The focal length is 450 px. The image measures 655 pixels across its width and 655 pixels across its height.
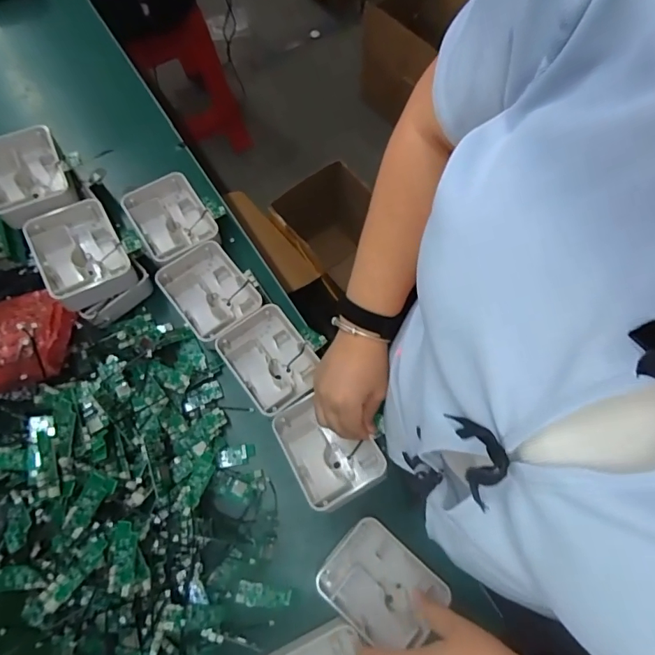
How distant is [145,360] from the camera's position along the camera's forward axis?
567 mm

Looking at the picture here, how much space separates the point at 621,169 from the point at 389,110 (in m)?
1.542

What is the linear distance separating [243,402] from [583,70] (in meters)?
0.504

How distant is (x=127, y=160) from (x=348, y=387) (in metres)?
0.530

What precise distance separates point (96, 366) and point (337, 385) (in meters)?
0.333

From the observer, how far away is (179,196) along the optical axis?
67.0 cm

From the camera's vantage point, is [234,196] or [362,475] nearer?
[362,475]

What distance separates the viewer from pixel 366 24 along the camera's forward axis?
4.305 feet

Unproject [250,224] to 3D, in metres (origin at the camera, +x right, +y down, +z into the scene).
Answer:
(-0.193, -0.257, 1.125)

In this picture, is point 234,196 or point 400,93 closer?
point 234,196

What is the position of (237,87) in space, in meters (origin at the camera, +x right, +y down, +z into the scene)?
(-0.291, -0.778, 1.462)

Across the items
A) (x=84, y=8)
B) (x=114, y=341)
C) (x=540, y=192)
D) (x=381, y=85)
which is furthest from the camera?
(x=381, y=85)

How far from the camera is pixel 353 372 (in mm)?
464

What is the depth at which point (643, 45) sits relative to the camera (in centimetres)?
16.3

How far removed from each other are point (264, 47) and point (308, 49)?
6.47 inches

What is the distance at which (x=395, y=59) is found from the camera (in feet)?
4.439

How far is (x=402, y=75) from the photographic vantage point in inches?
54.92

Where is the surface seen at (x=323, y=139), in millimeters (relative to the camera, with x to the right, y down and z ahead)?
(-14, -701, 1678)

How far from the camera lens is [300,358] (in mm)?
593

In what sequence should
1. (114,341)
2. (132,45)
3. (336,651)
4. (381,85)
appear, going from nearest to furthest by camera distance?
(336,651)
(114,341)
(132,45)
(381,85)

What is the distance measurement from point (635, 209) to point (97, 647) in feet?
2.034

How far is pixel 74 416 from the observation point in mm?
479

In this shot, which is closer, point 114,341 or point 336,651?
point 336,651
